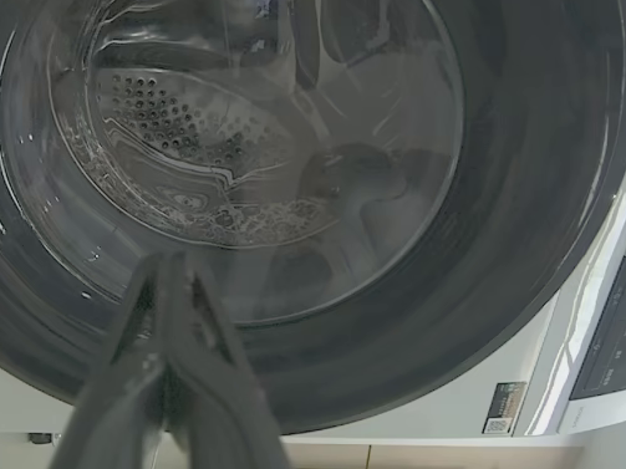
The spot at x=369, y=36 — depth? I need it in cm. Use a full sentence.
Looking through the camera, the spot at x=369, y=36 is about 36.7 cm away.

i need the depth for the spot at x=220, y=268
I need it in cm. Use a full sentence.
The scene depth at the spot at x=220, y=268 is 47.8 cm.

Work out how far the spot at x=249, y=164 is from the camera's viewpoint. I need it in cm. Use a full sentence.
The spot at x=249, y=164 appears at a camera distance of 44.5 cm.

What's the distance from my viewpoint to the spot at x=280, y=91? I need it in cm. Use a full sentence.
The spot at x=280, y=91 appears at a camera distance of 41.3 cm.

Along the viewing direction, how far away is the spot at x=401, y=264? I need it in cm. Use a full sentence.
Seen from the camera, the spot at x=401, y=264 lies at a depth of 44.4 cm.

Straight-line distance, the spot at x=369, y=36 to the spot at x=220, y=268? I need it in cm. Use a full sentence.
The spot at x=220, y=268 lies at a distance from the spot at x=369, y=36 of about 20.5 cm.

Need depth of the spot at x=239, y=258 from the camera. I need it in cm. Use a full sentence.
From the viewpoint of this photo, the spot at x=239, y=258 is 48.0 cm away.

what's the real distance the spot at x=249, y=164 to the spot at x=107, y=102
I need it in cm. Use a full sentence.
In the real scene, the spot at x=249, y=164 and the spot at x=107, y=102 are separated by 11.0 cm, point to point.

